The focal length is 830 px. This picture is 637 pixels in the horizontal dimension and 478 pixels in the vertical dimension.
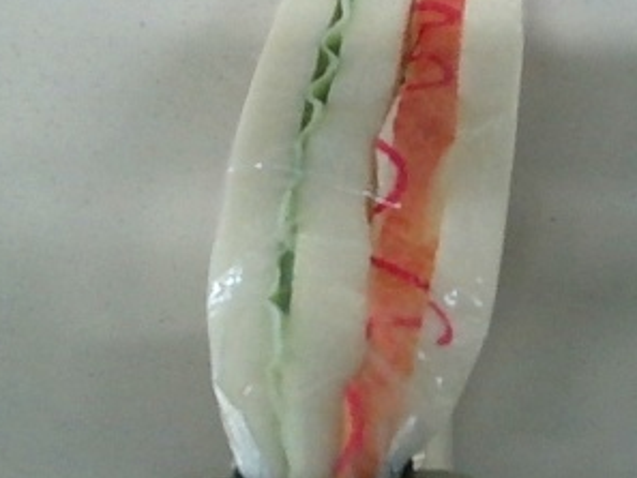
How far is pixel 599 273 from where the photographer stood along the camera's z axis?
0.666 ft

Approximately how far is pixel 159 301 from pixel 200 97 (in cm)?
5.4

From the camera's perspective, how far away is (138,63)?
0.193m

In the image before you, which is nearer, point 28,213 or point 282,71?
point 282,71

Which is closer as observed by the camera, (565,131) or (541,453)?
(565,131)

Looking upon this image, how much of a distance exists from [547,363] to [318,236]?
0.099 metres

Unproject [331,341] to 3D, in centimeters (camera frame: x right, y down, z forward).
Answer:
(0.2, 1.6, 13.4)

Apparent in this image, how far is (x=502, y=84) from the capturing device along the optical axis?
0.500 ft

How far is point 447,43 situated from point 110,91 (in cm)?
8.2

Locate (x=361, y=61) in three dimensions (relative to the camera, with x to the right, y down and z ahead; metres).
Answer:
(0.008, -0.034, 0.156)

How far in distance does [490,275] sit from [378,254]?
19mm

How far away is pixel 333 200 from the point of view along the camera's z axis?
0.144 metres

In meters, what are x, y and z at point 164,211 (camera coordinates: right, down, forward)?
(-0.037, -0.007, 0.206)

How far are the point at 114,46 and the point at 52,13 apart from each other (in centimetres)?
1.5

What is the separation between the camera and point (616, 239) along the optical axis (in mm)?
199

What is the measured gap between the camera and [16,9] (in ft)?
0.624

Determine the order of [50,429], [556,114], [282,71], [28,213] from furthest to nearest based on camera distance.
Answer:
[50,429]
[28,213]
[556,114]
[282,71]

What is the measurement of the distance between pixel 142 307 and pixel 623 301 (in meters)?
0.121

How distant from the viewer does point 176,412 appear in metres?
0.228

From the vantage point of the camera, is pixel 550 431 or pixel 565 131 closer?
pixel 565 131

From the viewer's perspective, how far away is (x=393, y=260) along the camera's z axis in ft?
0.459

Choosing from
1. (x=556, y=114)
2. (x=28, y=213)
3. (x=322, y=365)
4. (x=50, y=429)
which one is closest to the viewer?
(x=322, y=365)

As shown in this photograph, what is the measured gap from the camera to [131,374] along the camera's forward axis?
0.224 meters
